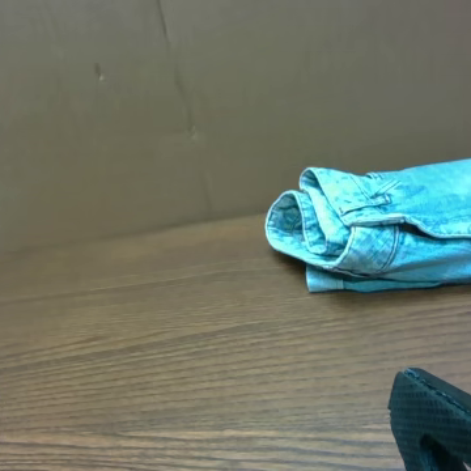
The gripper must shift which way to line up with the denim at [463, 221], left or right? Right
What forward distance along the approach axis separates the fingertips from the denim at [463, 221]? Approx. 27.2 centimeters
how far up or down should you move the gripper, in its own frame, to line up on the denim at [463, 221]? Down 7.3 centimeters
